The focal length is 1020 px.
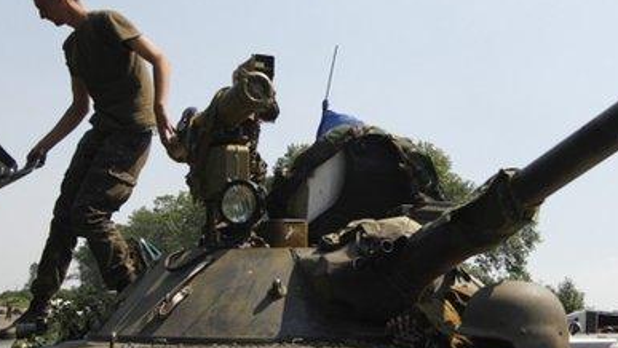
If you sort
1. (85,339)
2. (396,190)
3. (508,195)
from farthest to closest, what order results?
(396,190)
(85,339)
(508,195)

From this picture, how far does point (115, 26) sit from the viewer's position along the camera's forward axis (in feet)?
22.0

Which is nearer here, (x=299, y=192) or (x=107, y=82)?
(x=107, y=82)

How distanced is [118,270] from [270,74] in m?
1.93

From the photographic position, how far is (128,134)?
7.05 metres

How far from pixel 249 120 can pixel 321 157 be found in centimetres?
77

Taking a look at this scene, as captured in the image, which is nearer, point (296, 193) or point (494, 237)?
point (494, 237)

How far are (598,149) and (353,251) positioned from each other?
1829mm

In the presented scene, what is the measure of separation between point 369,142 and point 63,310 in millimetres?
2731

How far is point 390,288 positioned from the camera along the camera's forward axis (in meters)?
5.76

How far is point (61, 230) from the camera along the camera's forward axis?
23.9 ft

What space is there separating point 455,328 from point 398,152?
8.44 feet

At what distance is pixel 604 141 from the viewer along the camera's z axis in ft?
15.1

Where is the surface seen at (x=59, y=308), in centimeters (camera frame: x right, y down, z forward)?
(-185, 100, 772)

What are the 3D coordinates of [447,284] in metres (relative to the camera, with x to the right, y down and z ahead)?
(0.86, 0.68, 6.31)

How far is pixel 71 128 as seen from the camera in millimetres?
7897

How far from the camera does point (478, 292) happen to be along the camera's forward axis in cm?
561

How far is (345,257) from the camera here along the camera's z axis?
5967mm

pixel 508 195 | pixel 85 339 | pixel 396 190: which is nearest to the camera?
pixel 508 195

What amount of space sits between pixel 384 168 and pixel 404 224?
5.82 ft

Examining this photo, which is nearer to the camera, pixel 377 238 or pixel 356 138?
pixel 377 238

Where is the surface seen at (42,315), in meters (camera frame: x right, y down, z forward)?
(-1.92, 1.02, 7.50)

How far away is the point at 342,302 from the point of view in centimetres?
591
